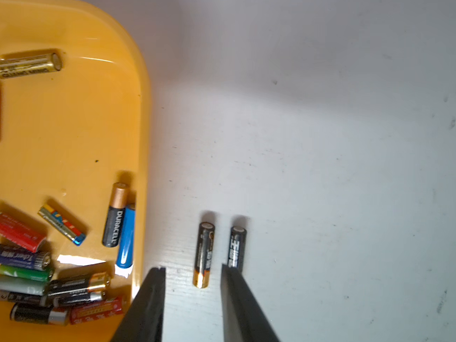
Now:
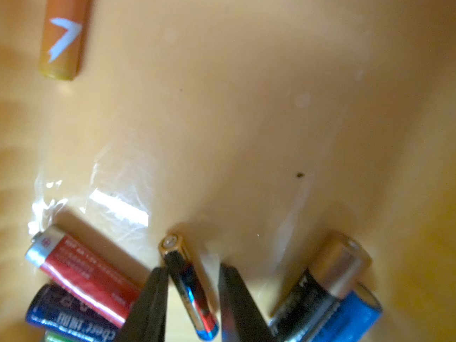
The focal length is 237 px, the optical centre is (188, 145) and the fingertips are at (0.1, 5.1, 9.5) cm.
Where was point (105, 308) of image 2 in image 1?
[23, 243]
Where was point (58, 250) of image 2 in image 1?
out of view
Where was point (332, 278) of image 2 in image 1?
[114, 201]
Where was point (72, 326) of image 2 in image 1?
[9, 256]
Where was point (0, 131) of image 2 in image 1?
out of view
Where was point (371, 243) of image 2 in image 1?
[136, 185]
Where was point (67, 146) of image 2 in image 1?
out of view
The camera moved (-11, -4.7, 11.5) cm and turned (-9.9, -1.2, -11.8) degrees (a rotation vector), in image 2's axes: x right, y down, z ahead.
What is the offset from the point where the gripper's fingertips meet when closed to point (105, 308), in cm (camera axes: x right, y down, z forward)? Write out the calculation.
In image 1: (23, 243)
Lens distortion: small
With the camera's turn undone = (23, 243) rotated by (9.9, 1.2, 11.8) degrees = (25, 165)
Disparity in y = 165 - 308 = -143 px
Pixels from centre = 165 - 145 = 20 px
Depth = (focal length × move down - pixels from centre × move ahead) / disparity = (237 × (-4.7) - 20 × 11.5) / (-143) = (-1113.9 - 230) / (-143) = -1343.9 / (-143) = 9.4 cm
Right of the camera ≈ -3.3 cm
Down from the camera ≈ 6.0 cm
Offset = (right, down, depth) - fingertips = (-3.3, 6.0, 9.4) - (0.1, 5.1, 9.5) = (-3.4, 0.9, -0.1) cm
If I closed now, would that point be between the fingertips? maybe
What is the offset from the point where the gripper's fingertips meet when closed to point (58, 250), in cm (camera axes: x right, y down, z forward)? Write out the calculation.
In image 1: out of view, so can't triangulate
Depth ≈ 8.7 cm
Right of the camera ≈ -4.8 cm
Down from the camera ≈ 3.6 cm
Offset = (right, down, depth) - fingertips = (-4.8, 3.6, 8.7) - (0.1, 5.1, 9.5) = (-4.9, -1.5, -0.8) cm
If I closed now, would that point be between the fingertips? maybe
